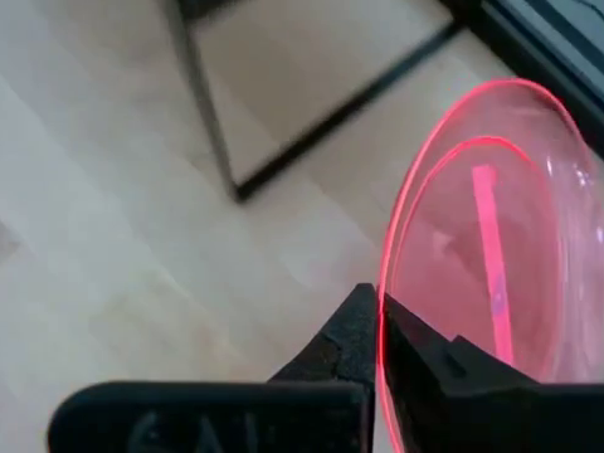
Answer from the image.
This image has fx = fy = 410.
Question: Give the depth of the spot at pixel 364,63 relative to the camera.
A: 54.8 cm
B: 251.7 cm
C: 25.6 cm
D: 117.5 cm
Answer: C

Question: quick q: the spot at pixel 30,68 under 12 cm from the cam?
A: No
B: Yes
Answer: A

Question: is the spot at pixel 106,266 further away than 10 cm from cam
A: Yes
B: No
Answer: A

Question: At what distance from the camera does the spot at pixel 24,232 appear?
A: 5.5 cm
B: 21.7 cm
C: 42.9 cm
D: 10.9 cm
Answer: B

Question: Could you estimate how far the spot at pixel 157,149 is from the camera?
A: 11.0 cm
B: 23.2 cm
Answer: B

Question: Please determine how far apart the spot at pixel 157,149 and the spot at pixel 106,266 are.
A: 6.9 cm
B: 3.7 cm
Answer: A

